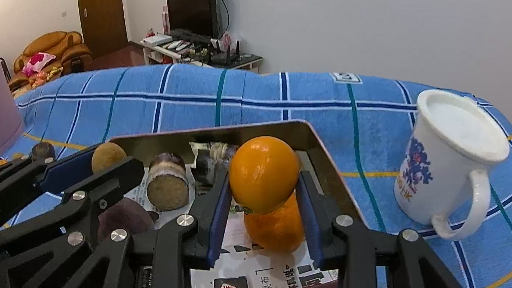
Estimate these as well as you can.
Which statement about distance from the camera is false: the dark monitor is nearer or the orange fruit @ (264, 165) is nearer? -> The dark monitor is nearer.
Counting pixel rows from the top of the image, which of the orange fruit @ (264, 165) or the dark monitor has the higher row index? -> The orange fruit.
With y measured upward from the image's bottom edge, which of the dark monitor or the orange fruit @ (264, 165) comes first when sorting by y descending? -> The dark monitor.
